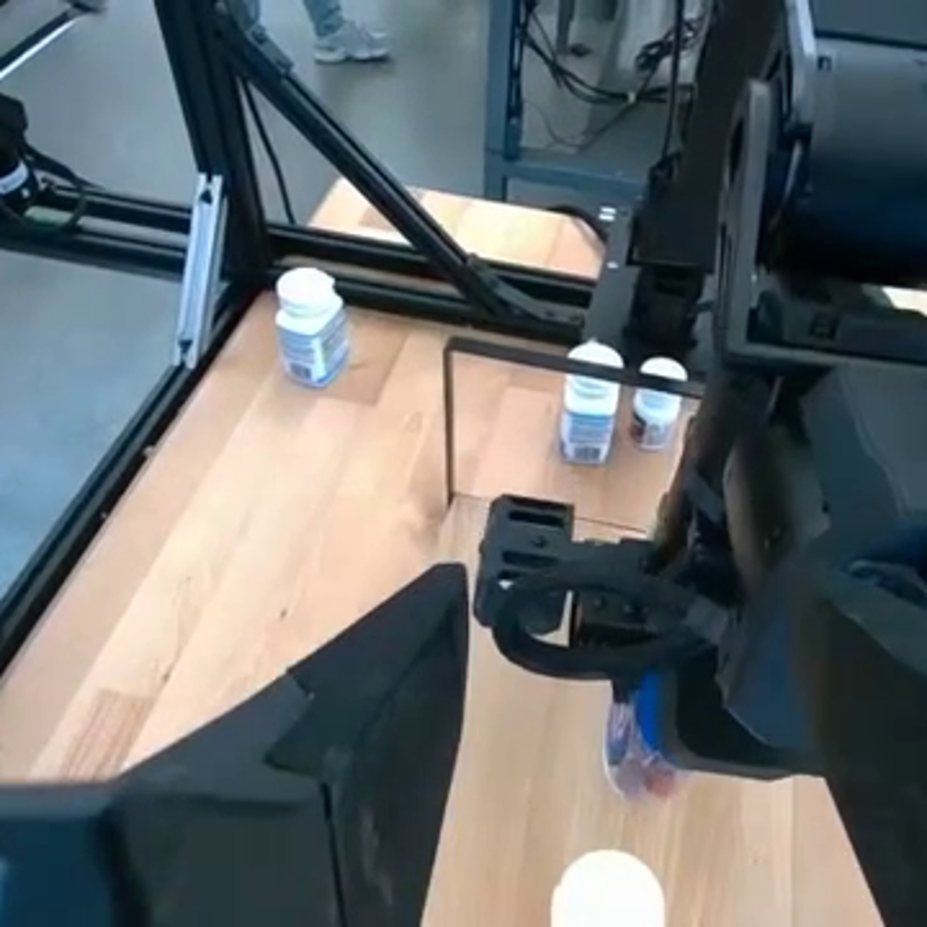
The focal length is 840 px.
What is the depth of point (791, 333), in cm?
19.6
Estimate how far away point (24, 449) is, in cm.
163.7
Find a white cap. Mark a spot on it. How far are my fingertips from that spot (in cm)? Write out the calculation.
Where the fingertips would meet: pixel (641, 603), depth ≈ 10.9 cm
White cap: pixel (619, 887), depth ≈ 34.5 cm
Forward = object depth − fingertip depth = 34.5 − 10.9 = 23.6 cm
Right of the fingertips ≈ 1.4 cm
Down from the fingertips ≈ 15.8 cm
Distance = √(forward² + right² + down²) = √(23.6² + 1.4² + 15.8²) = 28.4 cm
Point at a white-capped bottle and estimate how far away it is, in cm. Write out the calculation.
Pixel: (315, 348)
Edges: (305, 267), (318, 388)
Apparent size = √((318 − 305)² + (388 − 267)²) = 122 px
True size ≈ 9.4 cm
Depth = focal length × true size ÷ apparent size = 840 × 9.4 ÷ 122 = 64.7 cm
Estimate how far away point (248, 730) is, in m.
0.063
